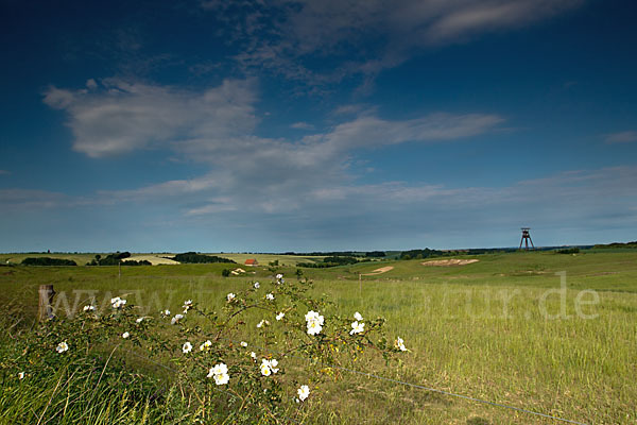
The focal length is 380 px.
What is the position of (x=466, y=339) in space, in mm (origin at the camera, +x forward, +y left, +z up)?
(7609, -2954, -2530)

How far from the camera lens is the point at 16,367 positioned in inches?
155

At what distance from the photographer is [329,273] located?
35.6 metres

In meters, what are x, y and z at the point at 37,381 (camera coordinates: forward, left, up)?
(3.86, 2.84, -1.71)

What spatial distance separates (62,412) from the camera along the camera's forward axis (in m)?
3.40

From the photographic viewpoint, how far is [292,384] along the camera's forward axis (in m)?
5.17

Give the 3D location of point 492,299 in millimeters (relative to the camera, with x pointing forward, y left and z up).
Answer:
(13133, -5975, -2978)

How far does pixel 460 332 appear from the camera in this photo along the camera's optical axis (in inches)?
325

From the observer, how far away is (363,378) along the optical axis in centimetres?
560

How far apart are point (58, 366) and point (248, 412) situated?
7.13 feet

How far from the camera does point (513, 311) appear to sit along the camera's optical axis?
1090 cm

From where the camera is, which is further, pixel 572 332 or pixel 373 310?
pixel 373 310

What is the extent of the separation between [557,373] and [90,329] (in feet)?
21.9

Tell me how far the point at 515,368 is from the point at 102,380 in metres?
5.86

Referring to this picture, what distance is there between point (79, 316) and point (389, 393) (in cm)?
423

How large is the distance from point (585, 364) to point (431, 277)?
26.5 meters

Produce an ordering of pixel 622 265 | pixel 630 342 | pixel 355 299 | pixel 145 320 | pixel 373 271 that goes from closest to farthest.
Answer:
pixel 145 320, pixel 630 342, pixel 355 299, pixel 622 265, pixel 373 271

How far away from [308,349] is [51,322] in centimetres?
407

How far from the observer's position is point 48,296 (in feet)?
23.5

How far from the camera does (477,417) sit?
4.29 meters

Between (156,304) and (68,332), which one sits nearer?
(68,332)

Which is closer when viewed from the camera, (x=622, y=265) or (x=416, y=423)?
(x=416, y=423)

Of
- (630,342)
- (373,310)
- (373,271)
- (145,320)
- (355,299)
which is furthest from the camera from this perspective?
(373,271)
